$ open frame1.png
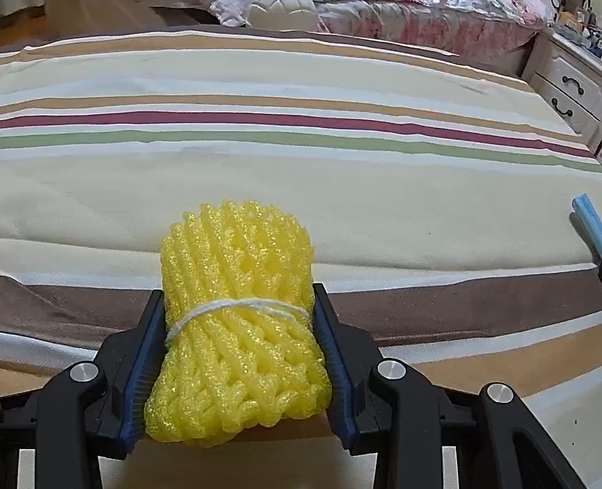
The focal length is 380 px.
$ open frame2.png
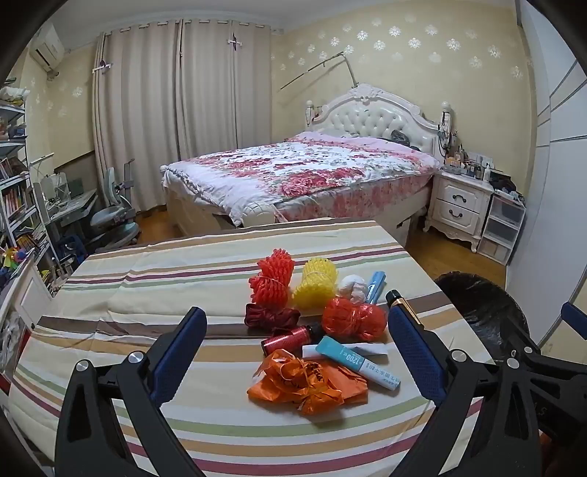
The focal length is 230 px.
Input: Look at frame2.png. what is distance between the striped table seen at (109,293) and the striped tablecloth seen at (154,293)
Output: Approximately 112 mm.
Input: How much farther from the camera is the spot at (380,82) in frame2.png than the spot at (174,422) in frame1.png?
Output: 1790 mm.
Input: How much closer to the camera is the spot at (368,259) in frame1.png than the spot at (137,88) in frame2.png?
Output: 1474 mm.
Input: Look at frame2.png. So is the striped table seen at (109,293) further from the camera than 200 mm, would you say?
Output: Yes.
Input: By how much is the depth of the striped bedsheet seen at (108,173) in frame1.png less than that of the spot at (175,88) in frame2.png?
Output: 1752 mm.
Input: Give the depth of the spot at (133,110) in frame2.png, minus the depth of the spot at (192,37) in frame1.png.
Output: 1462 mm.
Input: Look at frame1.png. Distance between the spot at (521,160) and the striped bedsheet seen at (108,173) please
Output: Approximately 280 mm.
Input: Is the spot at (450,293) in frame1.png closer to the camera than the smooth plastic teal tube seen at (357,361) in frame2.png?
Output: Yes.
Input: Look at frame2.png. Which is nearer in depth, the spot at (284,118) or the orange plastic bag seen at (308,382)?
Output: The orange plastic bag seen at (308,382).
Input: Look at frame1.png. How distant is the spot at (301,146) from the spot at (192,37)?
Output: Approximately 166 mm.
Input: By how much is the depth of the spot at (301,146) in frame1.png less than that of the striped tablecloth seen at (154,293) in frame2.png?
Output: 107 mm.
